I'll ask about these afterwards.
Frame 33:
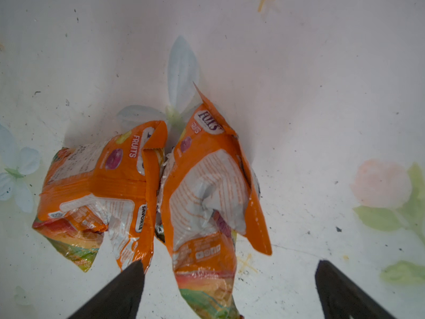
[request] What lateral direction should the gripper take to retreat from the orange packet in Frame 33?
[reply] right
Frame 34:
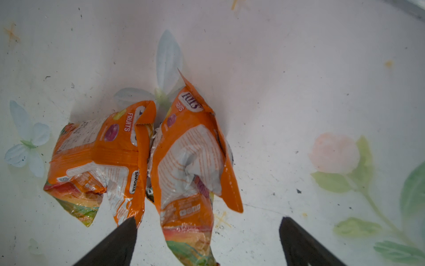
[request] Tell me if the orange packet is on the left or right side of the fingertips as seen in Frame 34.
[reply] left
